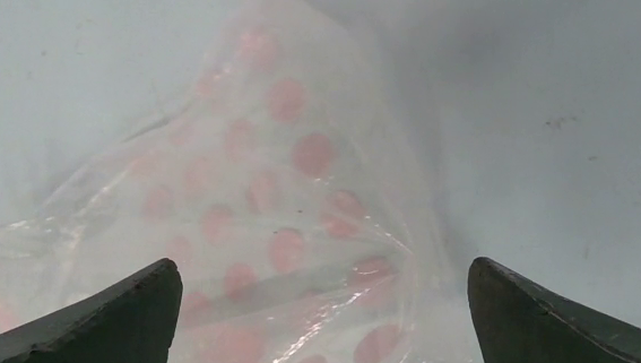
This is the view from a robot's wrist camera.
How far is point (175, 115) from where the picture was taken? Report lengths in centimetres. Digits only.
34.4
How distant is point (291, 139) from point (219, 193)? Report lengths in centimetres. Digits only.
6.2
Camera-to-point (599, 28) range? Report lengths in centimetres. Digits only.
20.9
